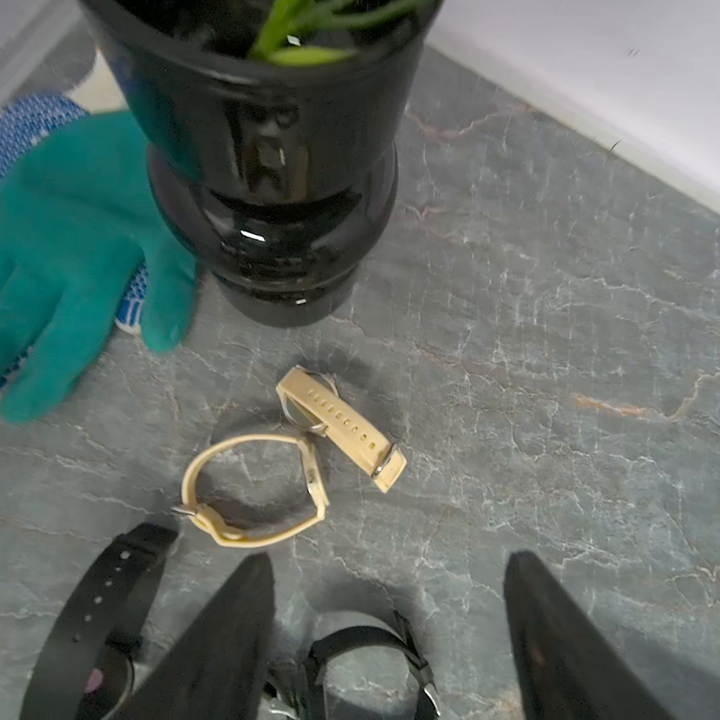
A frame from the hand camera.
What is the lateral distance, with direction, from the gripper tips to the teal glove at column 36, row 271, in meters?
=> From here, 0.181m to the left.
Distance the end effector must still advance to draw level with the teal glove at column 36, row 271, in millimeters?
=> 150mm along the approach axis.
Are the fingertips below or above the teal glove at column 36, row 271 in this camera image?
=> The fingertips appear below the teal glove at column 36, row 271 in the camera image.
